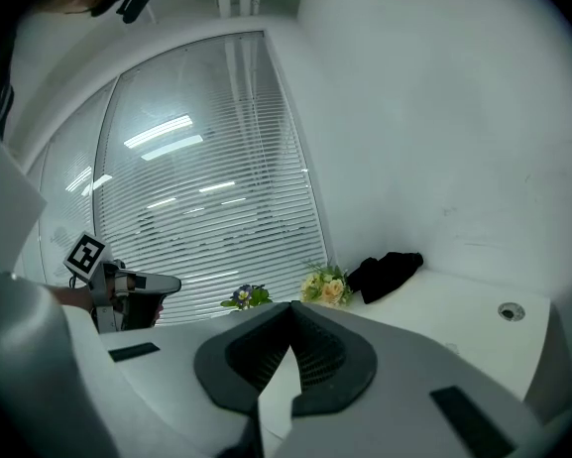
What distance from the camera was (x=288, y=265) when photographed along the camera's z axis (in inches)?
23.37

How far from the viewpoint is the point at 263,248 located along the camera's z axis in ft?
1.91

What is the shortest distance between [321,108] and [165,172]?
2.478 feet

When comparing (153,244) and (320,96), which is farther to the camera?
(320,96)

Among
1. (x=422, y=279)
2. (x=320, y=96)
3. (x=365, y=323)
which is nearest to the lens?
(x=365, y=323)

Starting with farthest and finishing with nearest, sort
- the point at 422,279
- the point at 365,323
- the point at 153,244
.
the point at 153,244
the point at 422,279
the point at 365,323

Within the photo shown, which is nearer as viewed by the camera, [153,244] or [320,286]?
[320,286]

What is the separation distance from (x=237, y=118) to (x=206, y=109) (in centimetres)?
16.8

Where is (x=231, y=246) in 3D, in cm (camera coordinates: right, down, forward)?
(-21.2, 6.8, 56.6)

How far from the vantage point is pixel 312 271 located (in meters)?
0.47

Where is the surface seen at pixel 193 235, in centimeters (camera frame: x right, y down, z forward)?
(-36.6, 2.6, 54.5)

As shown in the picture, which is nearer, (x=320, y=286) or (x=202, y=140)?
(x=320, y=286)

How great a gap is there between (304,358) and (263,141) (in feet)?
2.29

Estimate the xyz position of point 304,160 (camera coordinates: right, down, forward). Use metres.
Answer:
(0.076, -0.280, 0.573)

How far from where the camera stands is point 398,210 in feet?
1.65

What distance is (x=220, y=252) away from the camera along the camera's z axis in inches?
22.01

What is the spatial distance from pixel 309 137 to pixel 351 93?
327mm

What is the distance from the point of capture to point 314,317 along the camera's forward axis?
0.07m

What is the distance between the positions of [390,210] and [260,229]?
21.19 inches

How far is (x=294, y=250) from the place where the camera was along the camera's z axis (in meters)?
0.60

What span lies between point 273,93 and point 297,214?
0.63 m

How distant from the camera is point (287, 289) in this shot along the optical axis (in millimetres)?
587

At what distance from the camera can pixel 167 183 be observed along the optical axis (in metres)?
0.53
